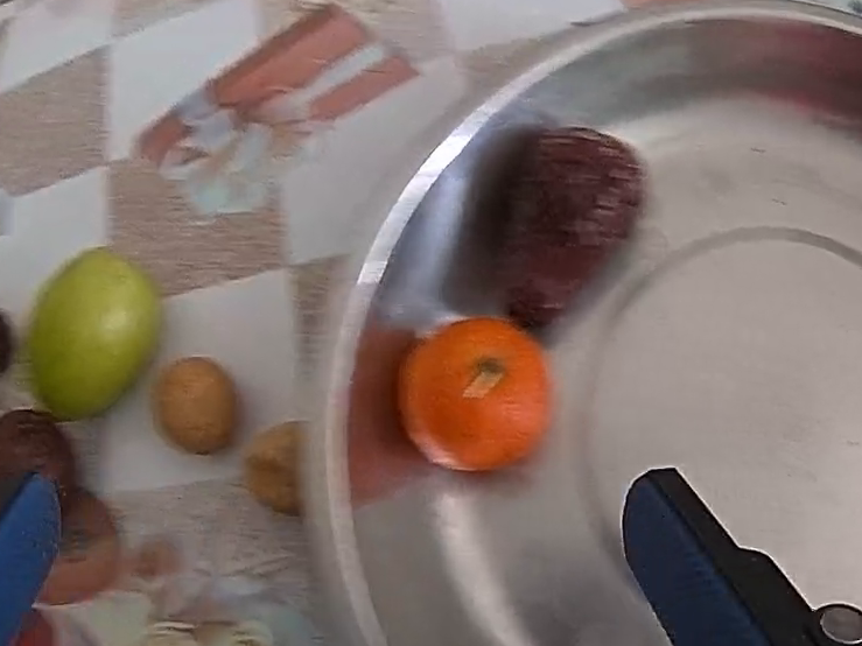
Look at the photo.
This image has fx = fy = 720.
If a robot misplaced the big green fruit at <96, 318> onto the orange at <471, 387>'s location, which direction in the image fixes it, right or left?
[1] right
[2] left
2
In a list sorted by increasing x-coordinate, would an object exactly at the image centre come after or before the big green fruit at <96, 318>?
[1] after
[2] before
1
